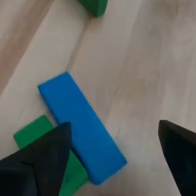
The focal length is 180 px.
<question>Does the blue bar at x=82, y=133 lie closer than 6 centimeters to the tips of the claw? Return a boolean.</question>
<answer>true</answer>
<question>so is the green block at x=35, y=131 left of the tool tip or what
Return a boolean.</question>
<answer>true</answer>
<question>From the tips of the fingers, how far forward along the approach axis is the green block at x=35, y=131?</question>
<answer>2.3 centimeters</answer>
